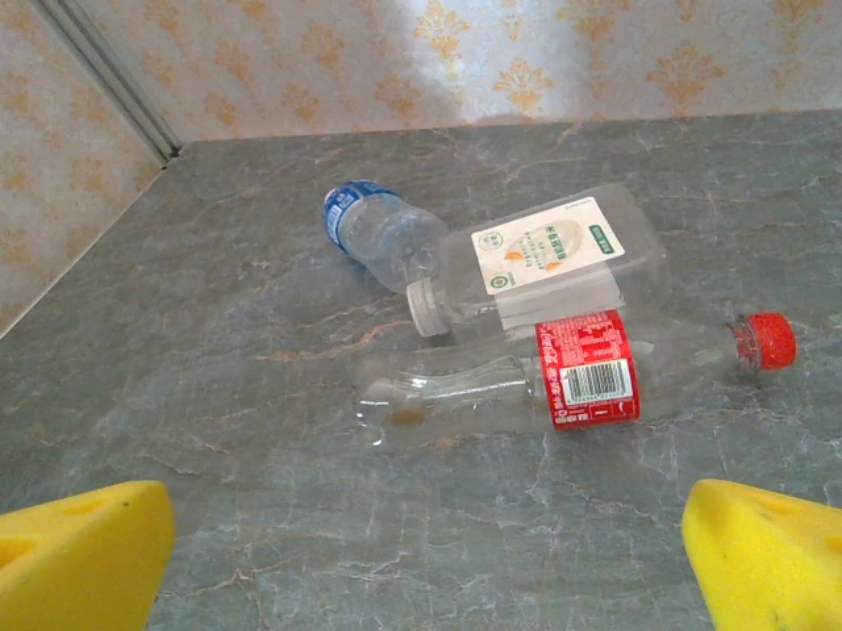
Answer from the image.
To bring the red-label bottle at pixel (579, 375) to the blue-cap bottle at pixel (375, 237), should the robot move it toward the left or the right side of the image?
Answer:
left
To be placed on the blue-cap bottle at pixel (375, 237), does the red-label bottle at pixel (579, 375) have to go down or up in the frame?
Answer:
up
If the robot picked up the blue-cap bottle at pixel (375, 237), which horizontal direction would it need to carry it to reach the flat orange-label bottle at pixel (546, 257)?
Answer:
right
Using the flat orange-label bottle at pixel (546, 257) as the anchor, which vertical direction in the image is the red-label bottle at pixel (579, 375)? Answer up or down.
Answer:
down
